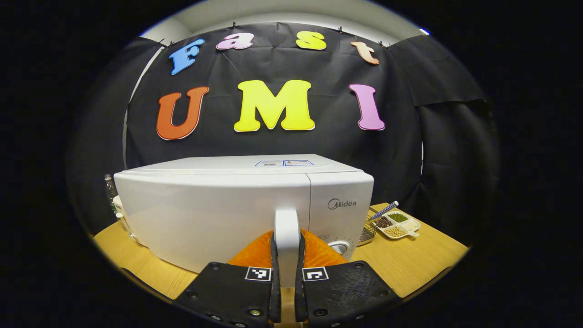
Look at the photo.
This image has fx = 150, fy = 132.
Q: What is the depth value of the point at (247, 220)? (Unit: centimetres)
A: 12.4 cm
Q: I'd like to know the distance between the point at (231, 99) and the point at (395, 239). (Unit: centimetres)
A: 81.1 cm
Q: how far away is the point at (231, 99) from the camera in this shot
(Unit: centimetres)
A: 54.6 cm
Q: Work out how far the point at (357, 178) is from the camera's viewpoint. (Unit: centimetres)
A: 12.7 cm
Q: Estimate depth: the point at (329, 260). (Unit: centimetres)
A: 8.0 cm
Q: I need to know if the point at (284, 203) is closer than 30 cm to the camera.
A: Yes
